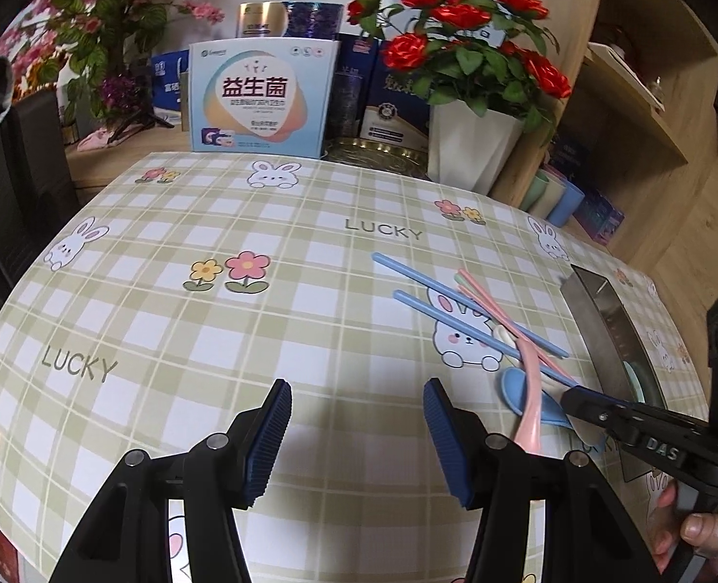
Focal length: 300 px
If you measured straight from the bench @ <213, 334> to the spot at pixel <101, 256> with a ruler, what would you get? About 184 mm
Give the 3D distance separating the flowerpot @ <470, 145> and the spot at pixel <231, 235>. About 381 mm
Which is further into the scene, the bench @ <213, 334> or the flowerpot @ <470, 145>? The flowerpot
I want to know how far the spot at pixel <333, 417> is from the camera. About 180 mm
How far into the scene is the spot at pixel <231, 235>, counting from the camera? About 285 mm
